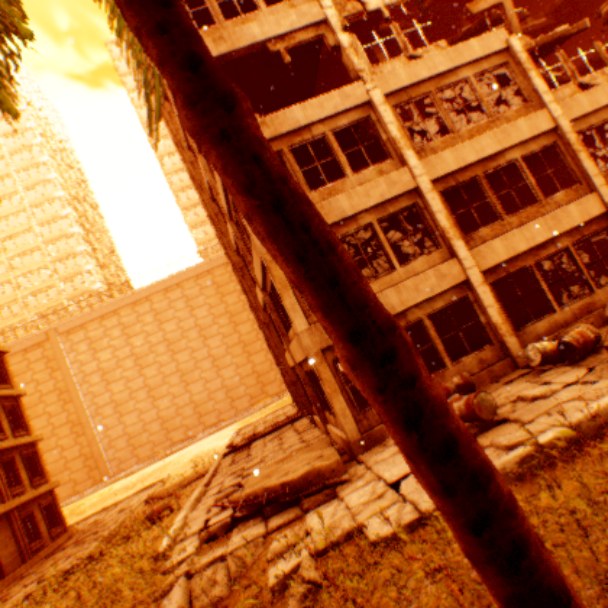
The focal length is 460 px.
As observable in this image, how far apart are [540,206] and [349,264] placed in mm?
14046

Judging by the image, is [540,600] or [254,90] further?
[254,90]

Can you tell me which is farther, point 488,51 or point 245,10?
point 245,10

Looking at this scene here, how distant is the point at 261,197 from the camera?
1.54 metres

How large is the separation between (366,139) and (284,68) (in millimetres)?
3808

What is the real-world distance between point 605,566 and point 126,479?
42.0 meters

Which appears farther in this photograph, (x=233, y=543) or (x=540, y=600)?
(x=233, y=543)

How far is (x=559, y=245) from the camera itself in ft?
43.8

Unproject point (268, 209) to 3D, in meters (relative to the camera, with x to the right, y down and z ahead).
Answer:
(-0.12, -0.32, 1.54)

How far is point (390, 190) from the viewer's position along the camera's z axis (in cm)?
1309

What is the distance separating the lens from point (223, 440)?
38.7 m

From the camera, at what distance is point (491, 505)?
1.50 metres

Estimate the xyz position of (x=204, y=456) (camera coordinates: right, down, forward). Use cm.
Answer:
(-751, 1155, 3598)

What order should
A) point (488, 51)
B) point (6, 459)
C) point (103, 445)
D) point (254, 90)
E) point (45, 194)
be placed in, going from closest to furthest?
point (488, 51) < point (254, 90) < point (6, 459) < point (103, 445) < point (45, 194)

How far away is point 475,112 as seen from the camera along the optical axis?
19.1 m

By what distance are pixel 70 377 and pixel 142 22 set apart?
59.6 meters

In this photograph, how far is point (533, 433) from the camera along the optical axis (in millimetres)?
7282

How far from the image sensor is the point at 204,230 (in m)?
68.3

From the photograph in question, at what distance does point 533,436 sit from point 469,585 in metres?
2.60

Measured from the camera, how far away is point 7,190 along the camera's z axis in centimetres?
6685

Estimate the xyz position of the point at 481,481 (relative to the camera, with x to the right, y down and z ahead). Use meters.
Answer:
(0.58, 0.57, 1.51)

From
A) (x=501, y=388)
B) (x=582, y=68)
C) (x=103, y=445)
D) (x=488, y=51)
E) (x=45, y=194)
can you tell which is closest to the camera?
(x=501, y=388)

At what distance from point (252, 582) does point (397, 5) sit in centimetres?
1614
